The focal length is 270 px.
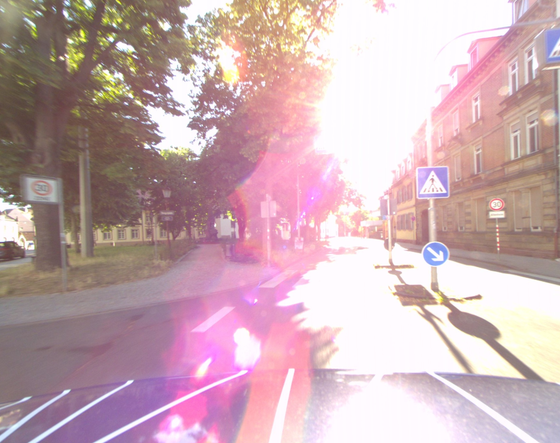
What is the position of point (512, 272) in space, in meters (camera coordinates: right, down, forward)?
(8.95, 1.95, 9.85)

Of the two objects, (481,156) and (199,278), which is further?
(481,156)

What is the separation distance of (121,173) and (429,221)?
27.7 meters

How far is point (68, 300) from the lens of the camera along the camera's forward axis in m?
7.00

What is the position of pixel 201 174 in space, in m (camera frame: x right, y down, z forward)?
(-4.32, -2.55, 15.28)

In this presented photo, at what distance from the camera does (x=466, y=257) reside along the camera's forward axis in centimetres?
1435

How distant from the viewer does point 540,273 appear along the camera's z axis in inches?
365

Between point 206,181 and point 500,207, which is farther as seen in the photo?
point 206,181

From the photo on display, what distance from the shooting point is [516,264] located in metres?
11.0

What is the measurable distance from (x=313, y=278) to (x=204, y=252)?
36.9ft

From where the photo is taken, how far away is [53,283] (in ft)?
26.4

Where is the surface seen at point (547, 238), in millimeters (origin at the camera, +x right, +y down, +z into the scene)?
(12160, 761, 11632)

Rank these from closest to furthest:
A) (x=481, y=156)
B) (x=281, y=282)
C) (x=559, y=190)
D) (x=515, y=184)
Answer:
1. (x=281, y=282)
2. (x=559, y=190)
3. (x=515, y=184)
4. (x=481, y=156)

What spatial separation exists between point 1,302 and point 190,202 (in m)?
39.0

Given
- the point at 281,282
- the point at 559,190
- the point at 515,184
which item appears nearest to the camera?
the point at 281,282

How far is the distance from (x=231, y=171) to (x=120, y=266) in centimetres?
637

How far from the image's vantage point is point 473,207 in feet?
58.1

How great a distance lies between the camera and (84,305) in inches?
261

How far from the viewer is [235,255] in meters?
14.2

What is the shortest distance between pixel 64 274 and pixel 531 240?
768 inches

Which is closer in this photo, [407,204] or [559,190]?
[559,190]

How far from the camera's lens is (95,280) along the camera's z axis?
868cm

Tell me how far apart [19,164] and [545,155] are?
20.0m
